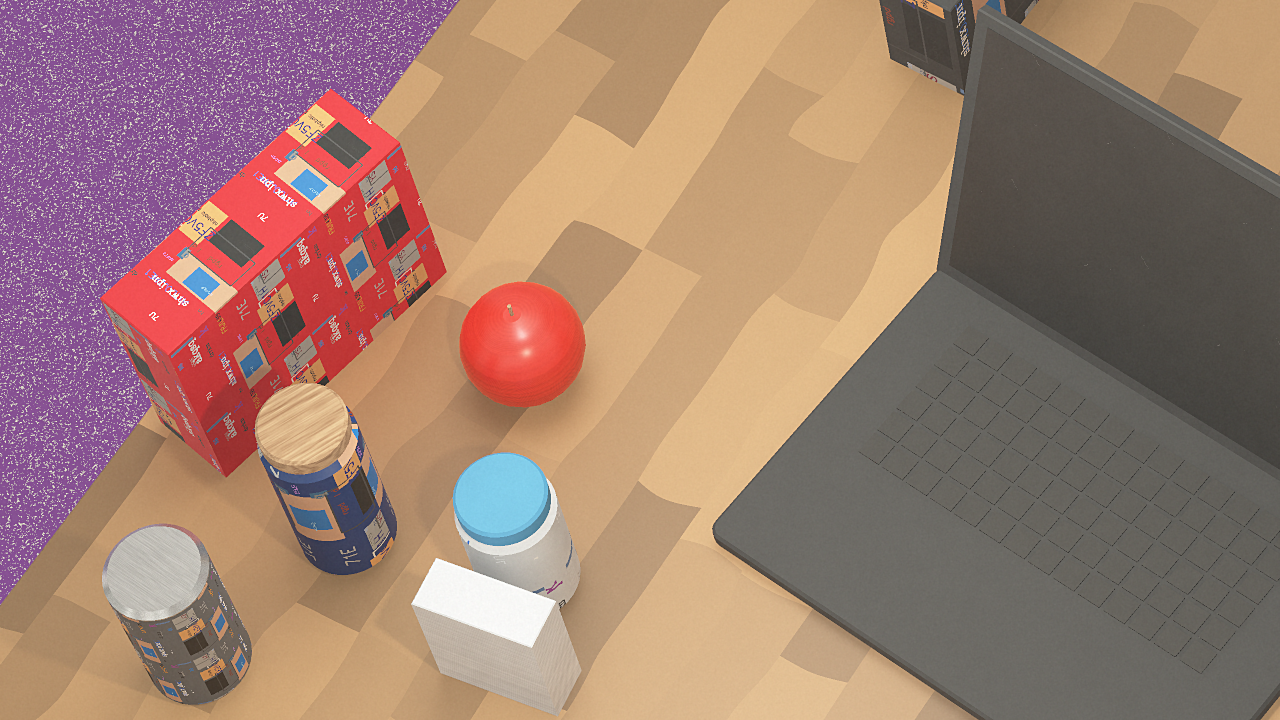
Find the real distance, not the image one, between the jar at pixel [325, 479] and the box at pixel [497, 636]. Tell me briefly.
Roughly 0.14 m.

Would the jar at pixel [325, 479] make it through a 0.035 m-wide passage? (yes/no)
no

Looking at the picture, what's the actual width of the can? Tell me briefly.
I'd estimate 0.06 m.

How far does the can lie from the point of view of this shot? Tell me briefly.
That's 2.70 m.

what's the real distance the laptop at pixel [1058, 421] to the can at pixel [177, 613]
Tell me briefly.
My estimate is 0.55 m.

